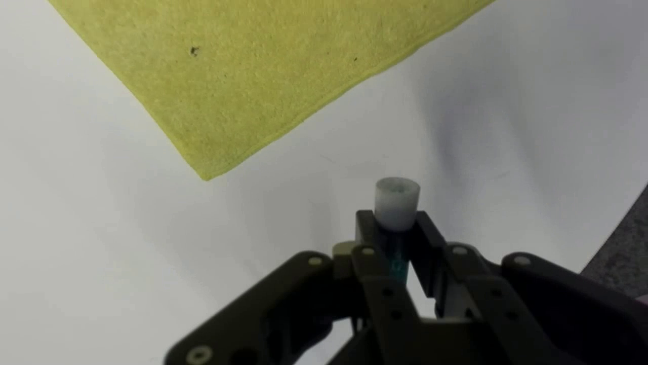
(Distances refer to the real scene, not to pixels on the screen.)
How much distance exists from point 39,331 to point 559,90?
49.9 centimetres

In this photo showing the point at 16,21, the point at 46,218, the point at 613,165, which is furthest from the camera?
the point at 46,218

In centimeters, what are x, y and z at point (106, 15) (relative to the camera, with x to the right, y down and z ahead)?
(-14.3, -10.9, 24.2)

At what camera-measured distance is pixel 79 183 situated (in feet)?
0.97

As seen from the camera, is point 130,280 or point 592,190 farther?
point 130,280

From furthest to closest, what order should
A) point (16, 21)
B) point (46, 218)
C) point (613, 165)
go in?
point (46, 218) > point (613, 165) > point (16, 21)

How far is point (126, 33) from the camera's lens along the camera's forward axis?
245 millimetres

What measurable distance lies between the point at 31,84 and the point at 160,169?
0.335ft

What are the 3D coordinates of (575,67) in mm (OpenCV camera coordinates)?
(165, -77, 245)

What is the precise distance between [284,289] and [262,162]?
7.32 inches

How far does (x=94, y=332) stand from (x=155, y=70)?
0.27 meters

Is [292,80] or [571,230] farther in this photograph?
[571,230]

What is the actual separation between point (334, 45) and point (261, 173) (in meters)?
0.11

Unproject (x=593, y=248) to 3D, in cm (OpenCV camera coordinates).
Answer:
(21.7, 5.2, 30.2)

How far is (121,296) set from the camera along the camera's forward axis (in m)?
0.34

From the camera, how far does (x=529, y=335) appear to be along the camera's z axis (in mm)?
81

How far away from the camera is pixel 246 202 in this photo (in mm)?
297

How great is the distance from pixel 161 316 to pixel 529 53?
37.4 cm

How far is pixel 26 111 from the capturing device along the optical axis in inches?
10.68

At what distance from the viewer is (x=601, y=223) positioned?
0.29 metres

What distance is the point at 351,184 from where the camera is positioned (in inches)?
11.29

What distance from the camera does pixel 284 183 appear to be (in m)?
0.29

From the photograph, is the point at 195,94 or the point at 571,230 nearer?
the point at 195,94
